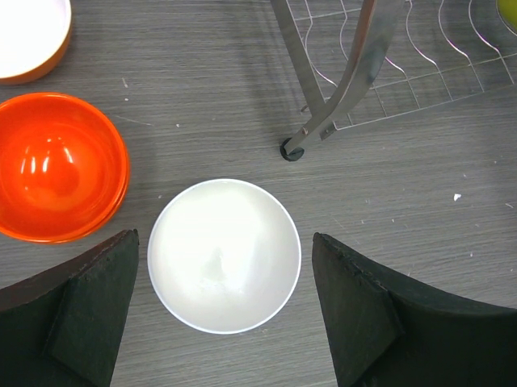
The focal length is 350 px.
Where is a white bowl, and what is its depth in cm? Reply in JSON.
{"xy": [224, 255], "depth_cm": 30.9}
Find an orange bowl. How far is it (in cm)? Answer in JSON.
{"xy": [44, 165], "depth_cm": 27.6}
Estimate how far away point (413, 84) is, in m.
0.389
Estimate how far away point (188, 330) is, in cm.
31.3
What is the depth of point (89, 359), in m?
0.096
